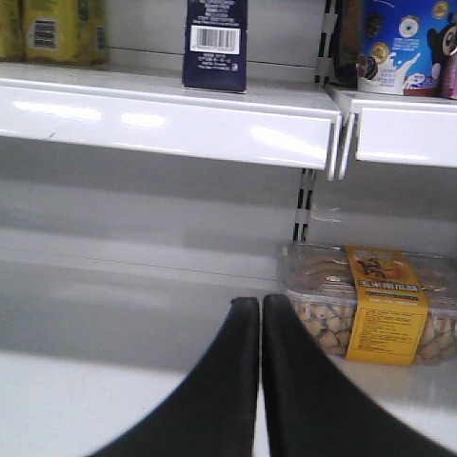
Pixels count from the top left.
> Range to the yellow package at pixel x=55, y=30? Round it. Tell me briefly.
47cm or so.
